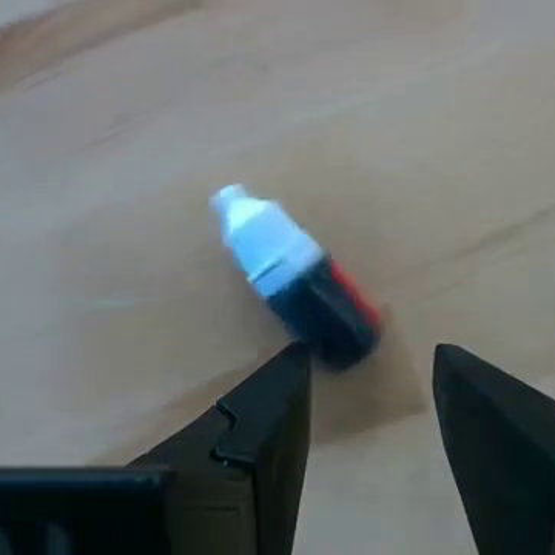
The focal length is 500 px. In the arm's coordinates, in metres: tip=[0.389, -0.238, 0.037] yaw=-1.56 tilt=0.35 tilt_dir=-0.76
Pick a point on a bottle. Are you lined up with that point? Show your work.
Bottle: pixel (309, 292)
Spot straight below the gripper: (363, 355)
Gap right in the image: about -0.014 m
Gap up in the image: about 0.016 m
Image right, in the arm's axes = (cos(yaw), sin(yaw)) = (cos(-1.56), sin(-1.56)) = (0.011, -1.000)
Image up, in the arm's axes = (-sin(yaw), cos(yaw)) = (1.000, 0.011)
Move = gap right * image right + gap up * image up = -0.014 * (0.011, -1.000) + 0.016 * (1.000, 0.011) = (0.016, 0.014) m
New position = tip + move = (0.389, -0.238) + (0.016, 0.014) = (0.405, -0.224) m
Distance to move = sqrt(0.016^2 + 0.014^2) = 0.021 m
Lined up (within 0.02 m)? 0.021 >= 0.02, so no
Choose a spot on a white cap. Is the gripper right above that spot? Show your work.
White cap: pixel (275, 252)
Spot straight below the gripper: (363, 355)
Gap right in the image: about -0.021 m
Gap up in the image: about 0.025 m
Image right, in the arm's axes = (cos(yaw), sin(yaw)) = (cos(-1.56), sin(-1.56)) = (0.011, -1.000)
Image up, in the arm's axes = (-sin(yaw), cos(yaw)) = (1.000, 0.011)
Move = gap right * image right + gap up * image up = -0.021 * (0.011, -1.000) + 0.025 * (1.000, 0.011) = (0.025, 0.021) m
New position = tip + move = (0.389, -0.238) + (0.025, 0.021) = (0.414, -0.217) m
Distance to move = sqrt(0.025^2 + 0.021^2) = 0.033 m
Lined up (within 0.02 m)? 0.033 >= 0.02, so no
